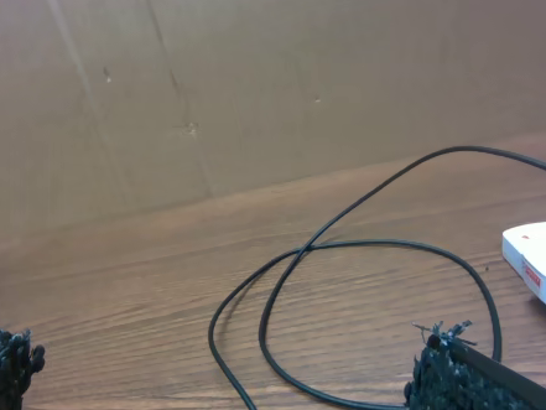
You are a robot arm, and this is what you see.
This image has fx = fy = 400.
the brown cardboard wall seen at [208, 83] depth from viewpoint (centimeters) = 58.0
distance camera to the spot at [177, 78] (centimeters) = 57.8
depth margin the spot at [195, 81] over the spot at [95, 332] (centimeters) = 17.1
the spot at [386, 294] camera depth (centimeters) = 36.9
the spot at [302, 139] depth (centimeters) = 61.1
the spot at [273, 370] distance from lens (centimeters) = 32.0
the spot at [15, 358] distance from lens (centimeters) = 8.2
